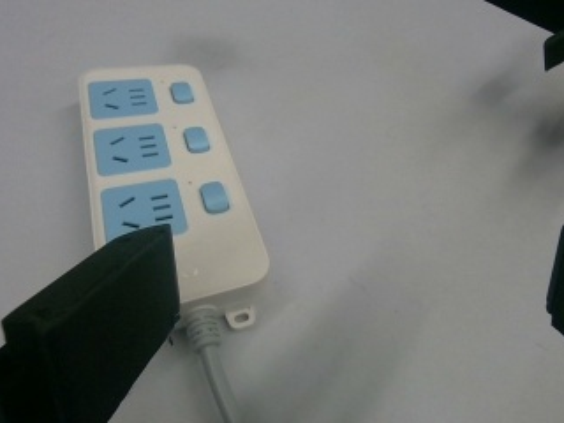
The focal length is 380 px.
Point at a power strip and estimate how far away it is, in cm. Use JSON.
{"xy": [161, 164], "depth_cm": 19.6}
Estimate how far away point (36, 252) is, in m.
0.185
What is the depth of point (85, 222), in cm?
20.0
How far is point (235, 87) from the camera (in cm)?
29.1
